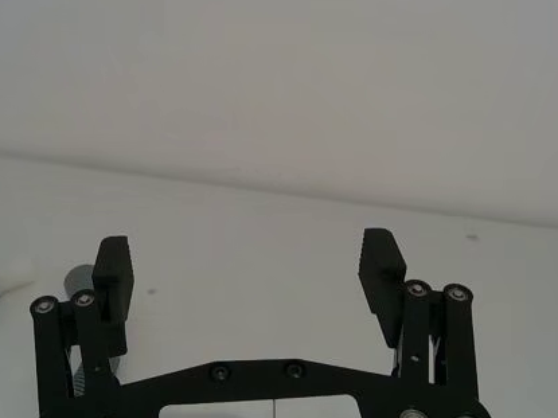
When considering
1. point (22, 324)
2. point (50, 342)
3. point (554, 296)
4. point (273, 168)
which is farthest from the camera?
point (273, 168)

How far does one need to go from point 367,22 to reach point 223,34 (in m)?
0.117

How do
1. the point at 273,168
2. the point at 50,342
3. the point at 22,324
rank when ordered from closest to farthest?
the point at 50,342, the point at 22,324, the point at 273,168

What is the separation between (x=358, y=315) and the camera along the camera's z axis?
372 mm

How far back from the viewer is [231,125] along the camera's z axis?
0.479 m

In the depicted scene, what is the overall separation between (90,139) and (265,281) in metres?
0.244

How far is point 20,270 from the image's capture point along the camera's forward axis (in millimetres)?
362

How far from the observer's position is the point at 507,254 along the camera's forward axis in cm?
44.9

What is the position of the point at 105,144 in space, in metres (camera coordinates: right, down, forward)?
(-0.171, -0.064, 0.505)

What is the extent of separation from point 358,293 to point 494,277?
11.3 centimetres

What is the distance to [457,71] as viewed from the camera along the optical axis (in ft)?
1.423

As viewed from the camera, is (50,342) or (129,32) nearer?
(50,342)

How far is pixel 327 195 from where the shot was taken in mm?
506

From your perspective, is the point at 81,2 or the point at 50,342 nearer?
the point at 50,342

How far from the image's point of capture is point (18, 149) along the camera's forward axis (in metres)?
0.523

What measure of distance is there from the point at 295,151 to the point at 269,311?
0.572 feet

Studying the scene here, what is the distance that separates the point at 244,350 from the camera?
0.332 meters

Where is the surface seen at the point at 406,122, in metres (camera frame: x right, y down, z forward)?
(0.108, -0.074, 0.462)

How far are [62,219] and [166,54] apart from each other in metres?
0.167

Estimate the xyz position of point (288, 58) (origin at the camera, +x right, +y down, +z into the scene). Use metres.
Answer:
(0.007, -0.126, 0.441)

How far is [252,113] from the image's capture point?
47.2cm

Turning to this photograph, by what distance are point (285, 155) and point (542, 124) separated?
214mm

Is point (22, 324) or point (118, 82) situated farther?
point (118, 82)
